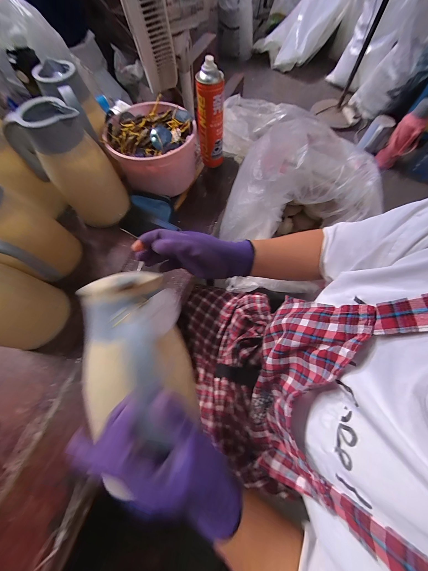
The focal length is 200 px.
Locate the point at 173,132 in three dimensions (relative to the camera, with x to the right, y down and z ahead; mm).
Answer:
(-99, -371, 494)

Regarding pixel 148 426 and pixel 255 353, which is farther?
pixel 255 353

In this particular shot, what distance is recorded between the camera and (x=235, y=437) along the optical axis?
41.1 centimetres

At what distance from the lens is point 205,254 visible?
283 mm

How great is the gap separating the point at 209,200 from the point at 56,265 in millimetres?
439

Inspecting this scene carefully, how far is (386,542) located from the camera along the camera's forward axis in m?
0.143

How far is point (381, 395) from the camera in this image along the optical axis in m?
0.174

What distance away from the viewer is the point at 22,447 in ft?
1.184

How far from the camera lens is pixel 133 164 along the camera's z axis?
48.3 cm

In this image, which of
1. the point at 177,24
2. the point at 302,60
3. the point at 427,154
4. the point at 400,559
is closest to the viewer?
the point at 400,559

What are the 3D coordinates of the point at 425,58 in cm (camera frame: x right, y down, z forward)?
(129.3, -139.2, 124.7)

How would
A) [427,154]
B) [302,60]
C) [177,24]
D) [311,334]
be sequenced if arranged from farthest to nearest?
1. [302,60]
2. [427,154]
3. [177,24]
4. [311,334]

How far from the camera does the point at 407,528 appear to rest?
0.452ft

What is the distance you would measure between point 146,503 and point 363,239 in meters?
0.360

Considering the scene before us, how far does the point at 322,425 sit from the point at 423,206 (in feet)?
0.834

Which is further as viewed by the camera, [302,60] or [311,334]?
[302,60]

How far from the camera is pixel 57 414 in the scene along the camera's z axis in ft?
1.248

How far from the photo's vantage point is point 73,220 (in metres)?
0.583

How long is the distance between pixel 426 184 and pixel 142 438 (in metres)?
2.375

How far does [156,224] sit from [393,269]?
64.3 cm

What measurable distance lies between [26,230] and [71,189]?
5.58 inches

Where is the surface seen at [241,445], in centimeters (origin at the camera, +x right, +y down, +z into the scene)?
(5.4, 31.8, 40.6)

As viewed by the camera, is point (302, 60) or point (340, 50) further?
point (302, 60)
